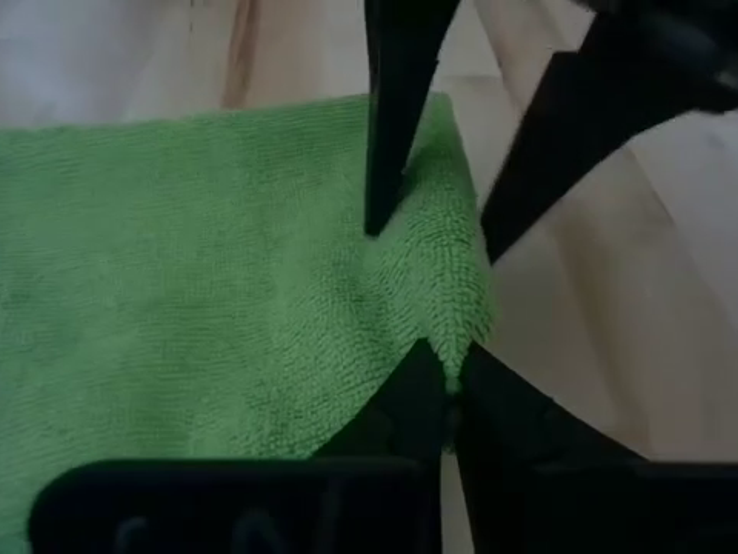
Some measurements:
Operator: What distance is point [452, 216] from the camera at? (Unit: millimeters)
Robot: Roughly 129 mm from the viewpoint.
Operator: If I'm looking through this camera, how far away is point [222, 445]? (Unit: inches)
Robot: Close to 5 in.
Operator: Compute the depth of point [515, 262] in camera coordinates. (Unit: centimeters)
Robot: 18 cm, roughly.
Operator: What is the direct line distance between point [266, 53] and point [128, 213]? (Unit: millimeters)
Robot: Approximately 134 mm.
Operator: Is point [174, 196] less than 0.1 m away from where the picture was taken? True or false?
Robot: False.
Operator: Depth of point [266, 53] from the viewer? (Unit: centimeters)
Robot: Somewhere near 27 cm.
